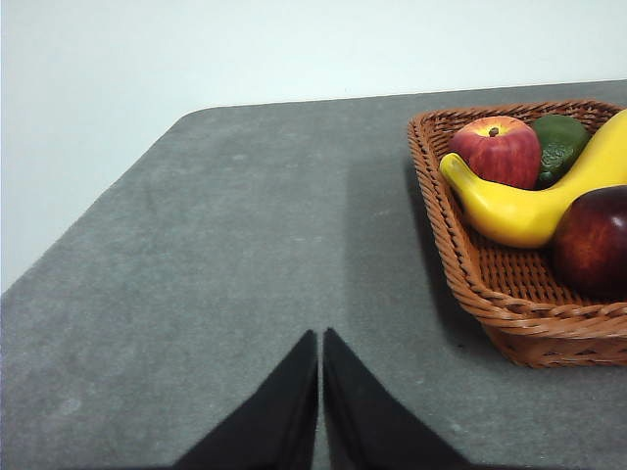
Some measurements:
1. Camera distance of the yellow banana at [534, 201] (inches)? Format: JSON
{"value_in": 11.7}
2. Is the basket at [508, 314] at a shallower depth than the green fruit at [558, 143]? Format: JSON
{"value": true}
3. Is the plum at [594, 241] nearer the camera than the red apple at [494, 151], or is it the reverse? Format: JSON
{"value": "plum"}
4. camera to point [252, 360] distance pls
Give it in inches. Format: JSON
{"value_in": 10.6}
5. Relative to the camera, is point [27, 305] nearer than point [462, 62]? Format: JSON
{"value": true}
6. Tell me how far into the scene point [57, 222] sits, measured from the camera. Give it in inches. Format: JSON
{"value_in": 33.1}
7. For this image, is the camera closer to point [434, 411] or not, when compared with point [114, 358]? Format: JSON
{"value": true}
